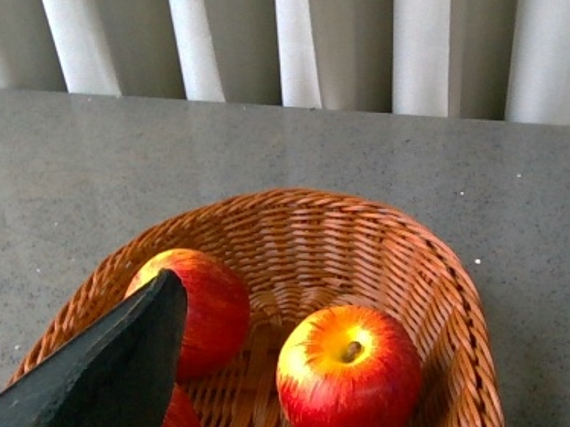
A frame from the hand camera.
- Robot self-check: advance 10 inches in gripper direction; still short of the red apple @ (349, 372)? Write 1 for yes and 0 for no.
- 0
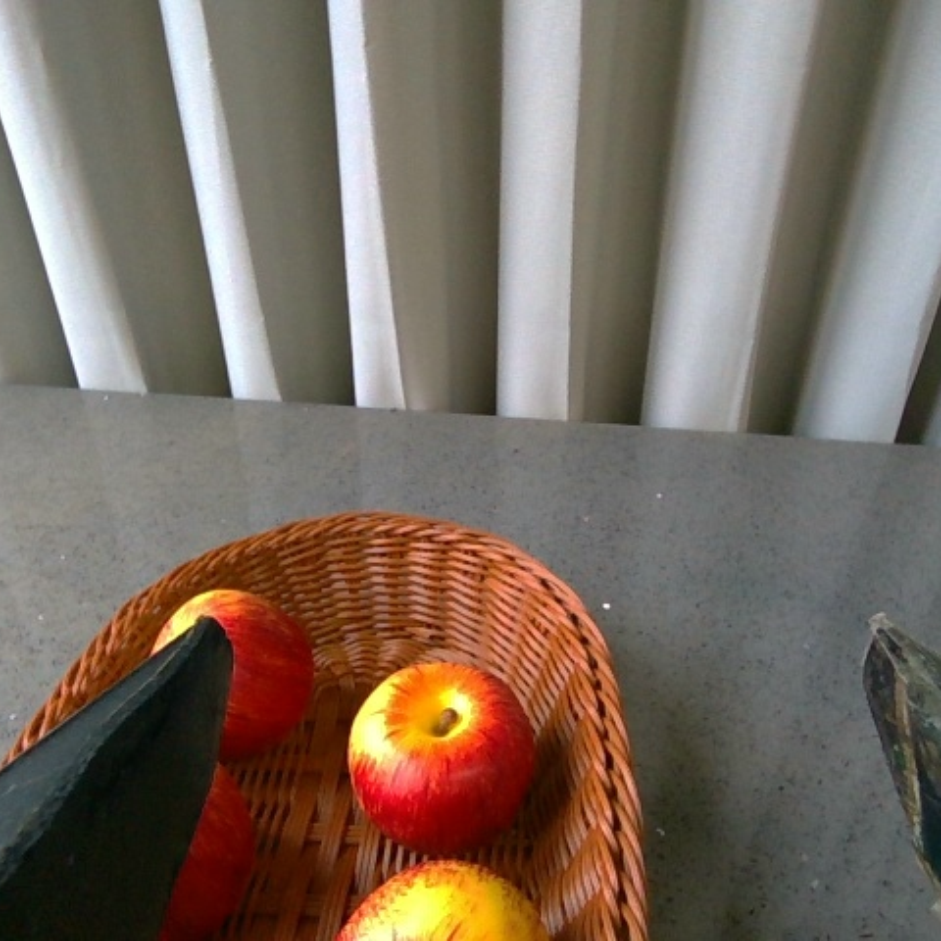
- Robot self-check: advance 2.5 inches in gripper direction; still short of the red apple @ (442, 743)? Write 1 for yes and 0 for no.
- 1
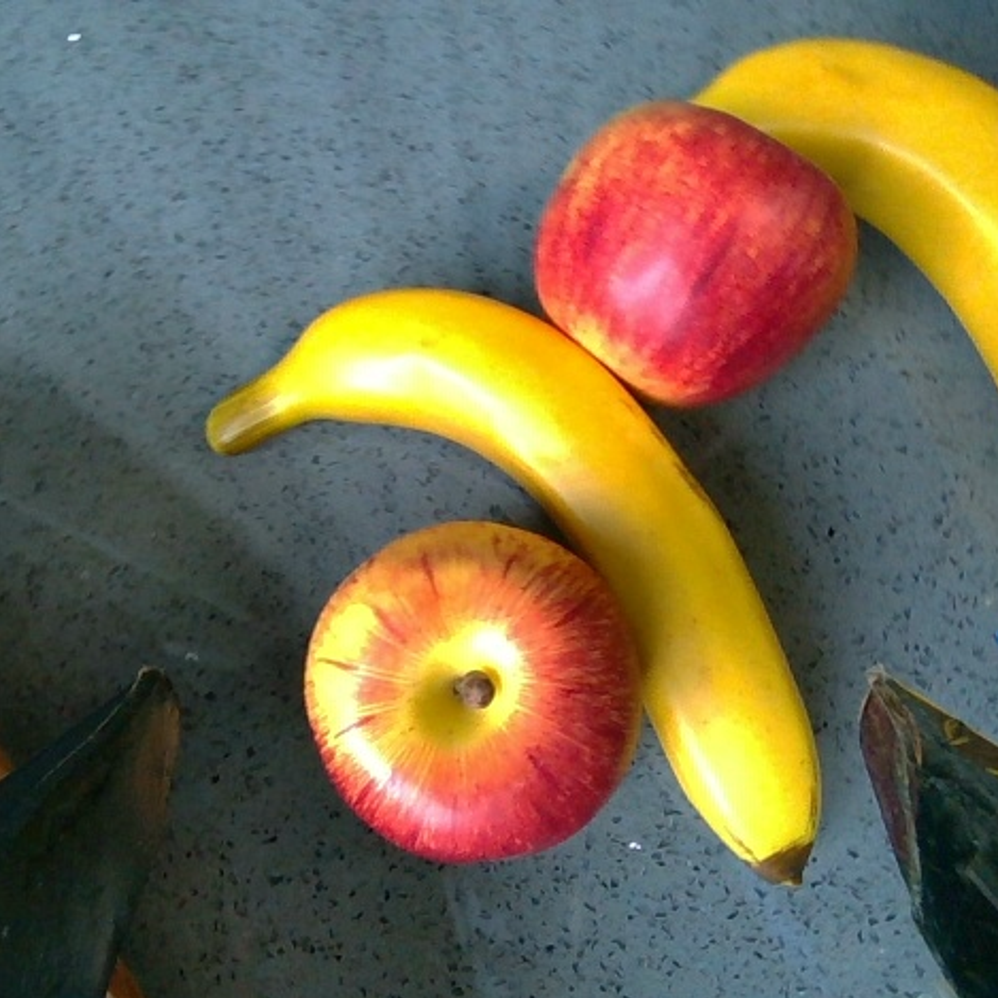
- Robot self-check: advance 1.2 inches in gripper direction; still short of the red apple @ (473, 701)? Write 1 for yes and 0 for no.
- 1
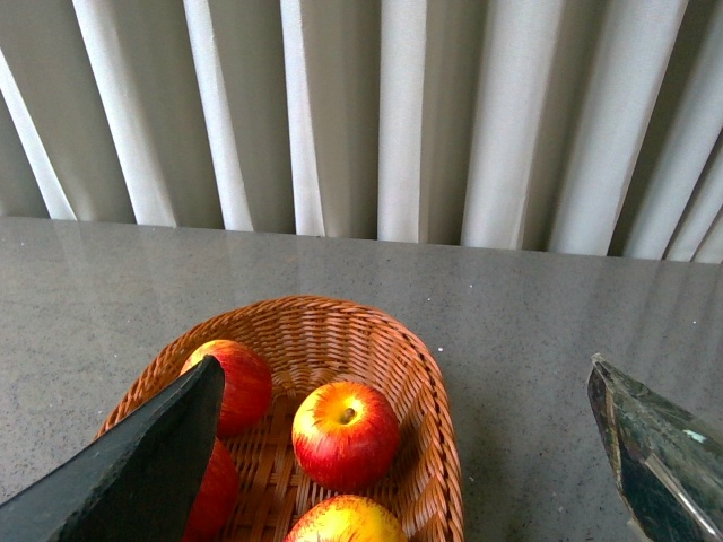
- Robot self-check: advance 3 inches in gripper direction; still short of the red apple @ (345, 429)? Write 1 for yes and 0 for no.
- 1
